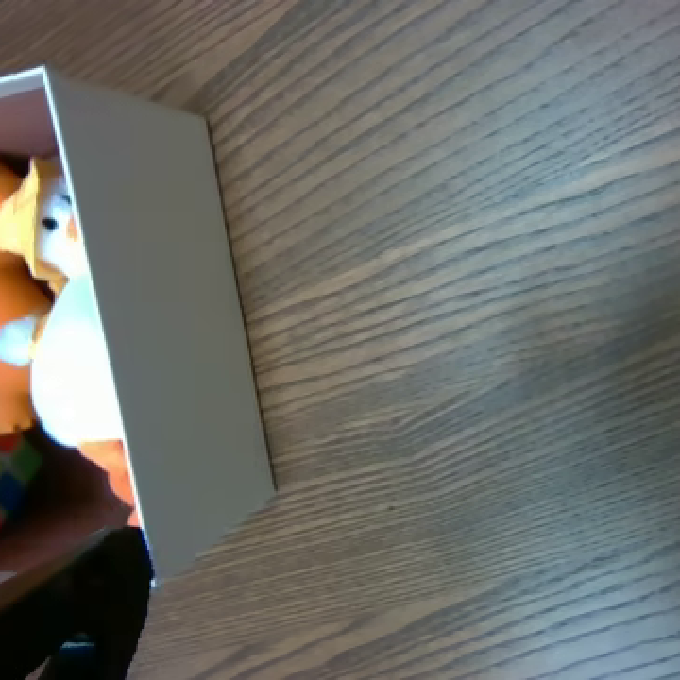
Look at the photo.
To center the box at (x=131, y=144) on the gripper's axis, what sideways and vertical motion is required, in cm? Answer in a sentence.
The sideways and vertical offset from the gripper's axis to the box at (x=131, y=144) is 11.8 centimetres to the left and 4.1 centimetres up.
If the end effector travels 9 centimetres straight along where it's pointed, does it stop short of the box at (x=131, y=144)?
Yes
